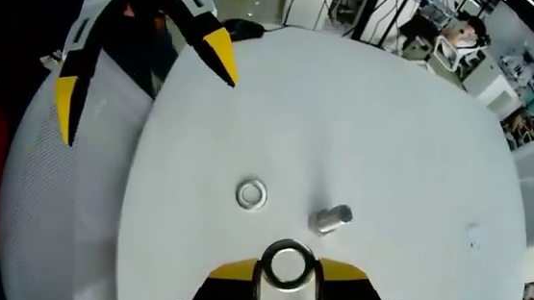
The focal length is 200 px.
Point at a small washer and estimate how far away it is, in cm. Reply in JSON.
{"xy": [251, 195], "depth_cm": 23.4}
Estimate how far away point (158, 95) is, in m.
0.270
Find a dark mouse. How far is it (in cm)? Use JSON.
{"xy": [241, 30], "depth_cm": 32.3}
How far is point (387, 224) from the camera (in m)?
0.244
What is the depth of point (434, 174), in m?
0.291
